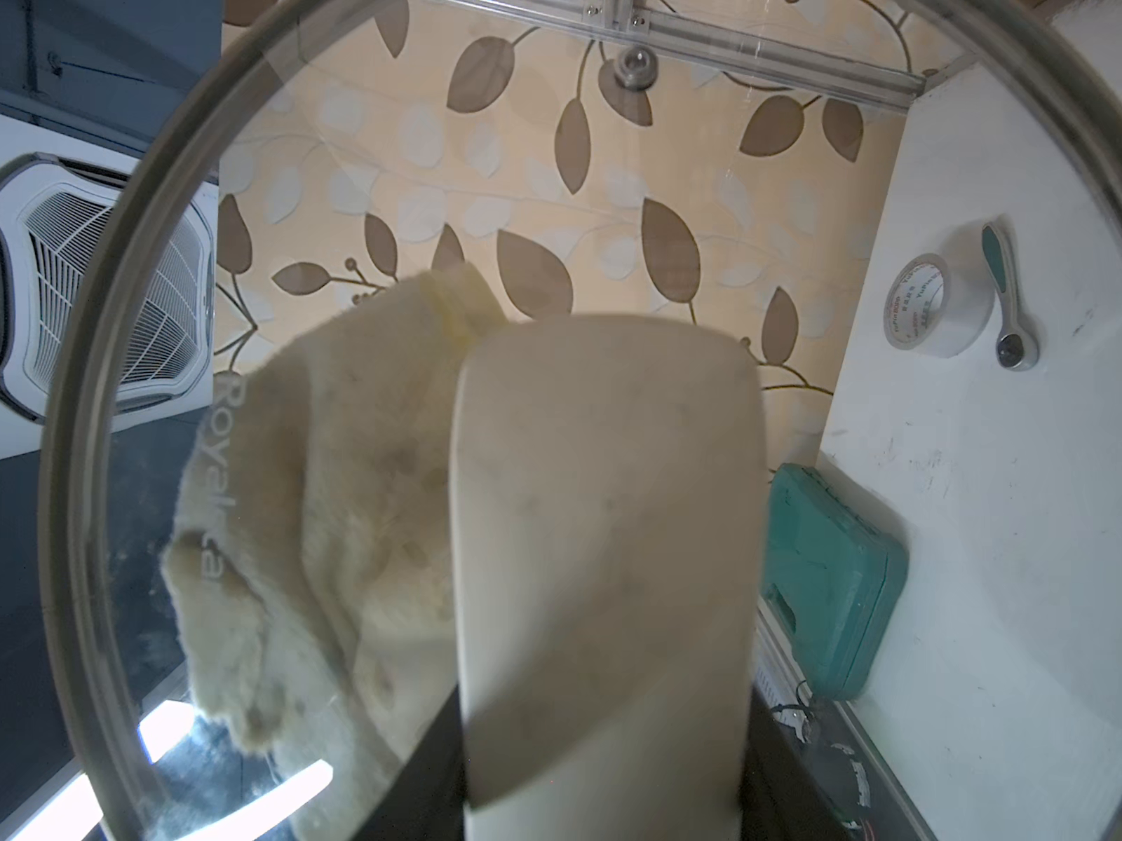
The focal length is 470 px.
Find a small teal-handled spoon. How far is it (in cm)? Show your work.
Location: (1019, 352)
Opposite edges: (1001, 232), (1019, 370)
Span in the image = sqrt((1019 - 1001)^2 + (370 - 232)^2) = 139 px
Real span ≈ 12.9 cm
Distance = focal length * real span / span in the image = 470 * 12.9 / 139 = 43.6 cm
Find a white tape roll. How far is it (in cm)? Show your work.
Location: (939, 325)
Opposite edges: (924, 353), (950, 265)
Span in the image = sqrt((950 - 924)^2 + (353 - 265)^2) = 92 px
Real span ≈ 9.4 cm
Distance = focal length * real span / span in the image = 470 * 9.4 / 92 = 48.0 cm
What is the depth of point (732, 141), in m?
0.669
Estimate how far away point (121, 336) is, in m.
0.123
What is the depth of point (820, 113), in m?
0.661
